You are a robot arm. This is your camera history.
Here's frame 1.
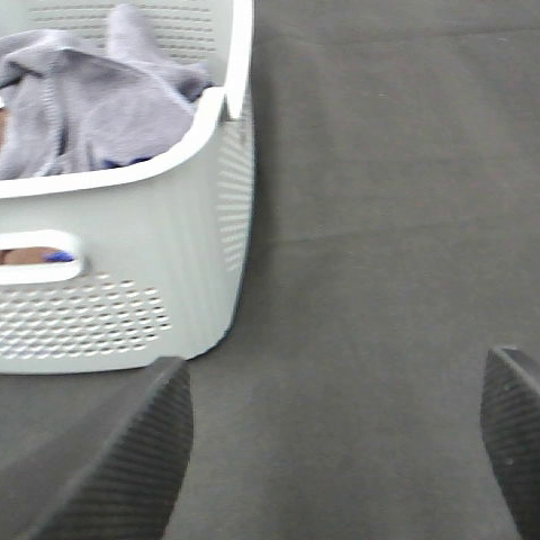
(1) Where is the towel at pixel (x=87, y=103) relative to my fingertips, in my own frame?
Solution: Left: 0.185 m, then up: 0.022 m, then forward: 0.347 m.
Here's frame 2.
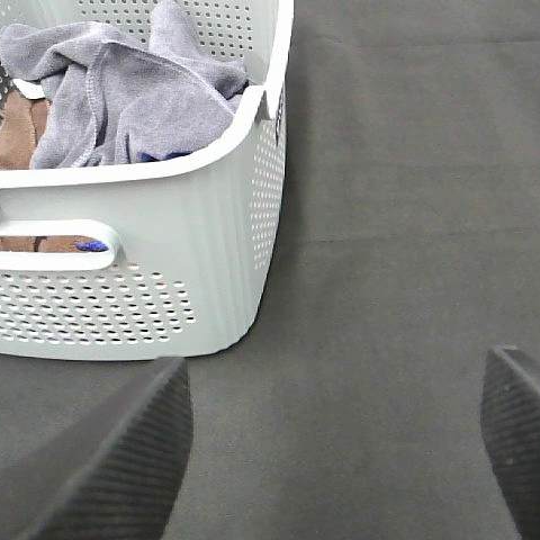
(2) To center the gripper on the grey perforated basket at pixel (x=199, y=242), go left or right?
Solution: Left.
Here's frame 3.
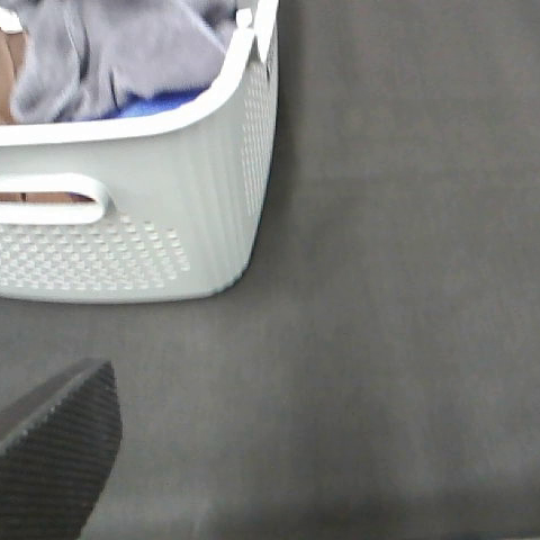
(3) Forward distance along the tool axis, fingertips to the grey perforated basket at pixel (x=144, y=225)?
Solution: 0.194 m.
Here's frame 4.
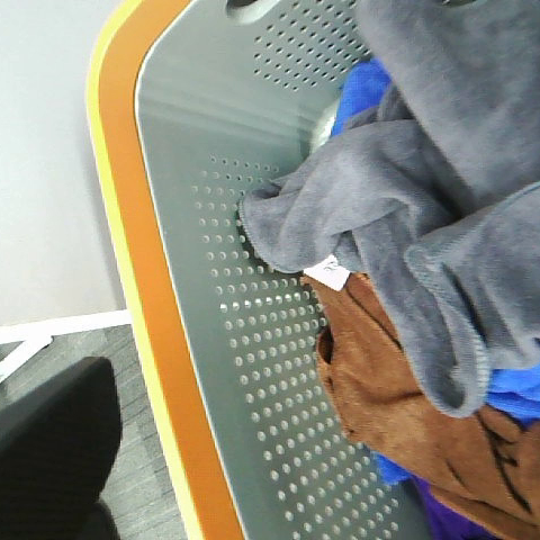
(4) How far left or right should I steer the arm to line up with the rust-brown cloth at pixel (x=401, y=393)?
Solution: Right: 0.046 m.
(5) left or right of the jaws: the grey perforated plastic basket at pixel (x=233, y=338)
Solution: Left.
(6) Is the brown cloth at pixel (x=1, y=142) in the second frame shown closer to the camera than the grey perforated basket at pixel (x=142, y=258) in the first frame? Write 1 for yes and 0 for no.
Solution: 0
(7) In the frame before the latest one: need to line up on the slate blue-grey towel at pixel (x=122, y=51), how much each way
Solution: Left: 0.148 m, then up: 0.060 m.
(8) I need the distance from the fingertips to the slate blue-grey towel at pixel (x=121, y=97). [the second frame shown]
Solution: 0.394 m.
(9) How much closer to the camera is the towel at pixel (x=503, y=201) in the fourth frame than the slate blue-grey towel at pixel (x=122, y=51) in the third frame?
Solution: 0.158 m.
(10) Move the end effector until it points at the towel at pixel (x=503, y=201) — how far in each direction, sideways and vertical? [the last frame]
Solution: Right: 0.079 m, then up: 0.002 m.
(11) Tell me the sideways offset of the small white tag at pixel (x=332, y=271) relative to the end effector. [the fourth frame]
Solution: Right: 0.004 m.
